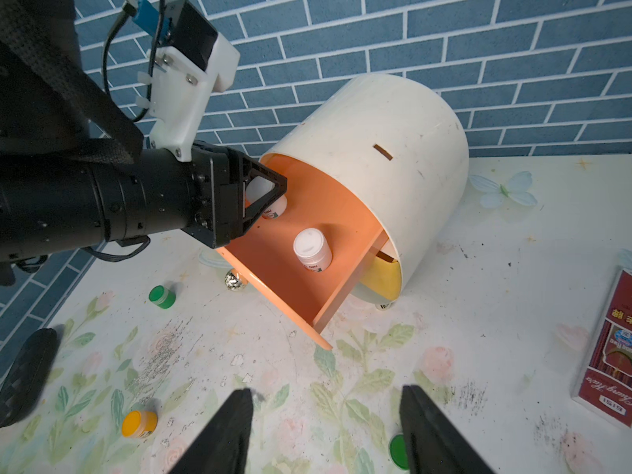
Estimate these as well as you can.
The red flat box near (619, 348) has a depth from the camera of 32.2cm.
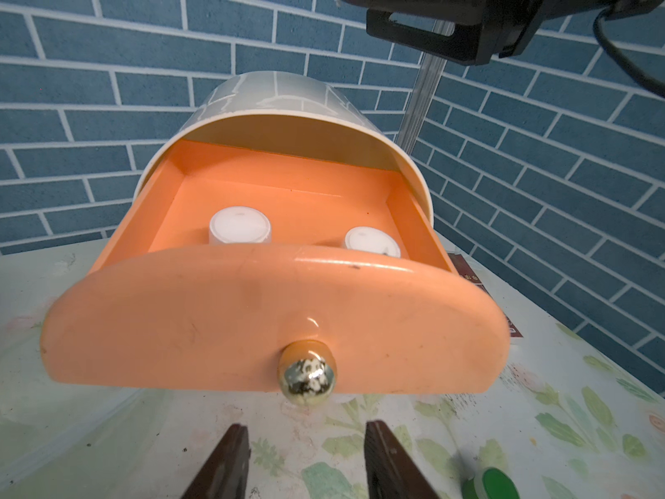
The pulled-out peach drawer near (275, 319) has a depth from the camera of 9.4cm.
